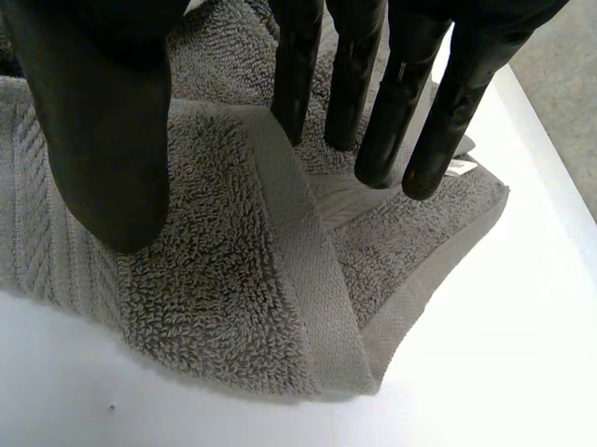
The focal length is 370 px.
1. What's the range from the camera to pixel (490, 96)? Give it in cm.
50.9 centimeters
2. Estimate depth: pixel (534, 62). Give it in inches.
26.1 inches
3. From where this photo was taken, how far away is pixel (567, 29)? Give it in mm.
629 millimeters
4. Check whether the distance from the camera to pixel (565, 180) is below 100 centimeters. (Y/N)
Y
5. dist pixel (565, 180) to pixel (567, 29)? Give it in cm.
29.6 centimeters
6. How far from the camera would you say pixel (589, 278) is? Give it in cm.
39.7 centimeters
